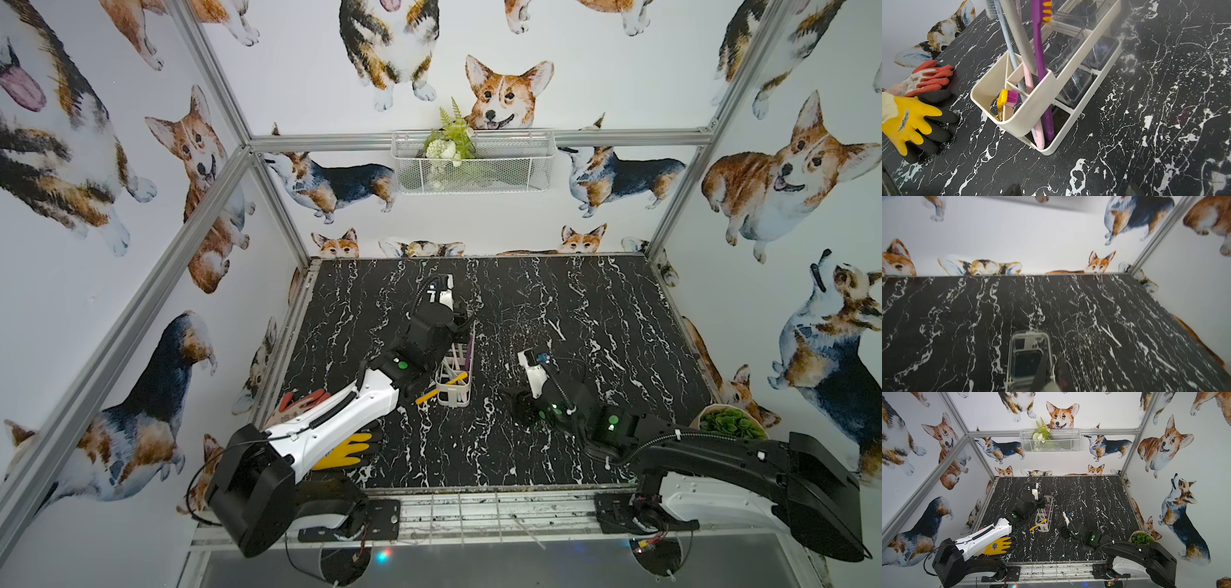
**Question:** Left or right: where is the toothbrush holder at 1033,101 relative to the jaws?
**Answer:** left

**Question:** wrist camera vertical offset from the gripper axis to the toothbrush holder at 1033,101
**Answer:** up: 0.6 cm

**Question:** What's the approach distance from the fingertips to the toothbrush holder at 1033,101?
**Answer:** 9.3 cm

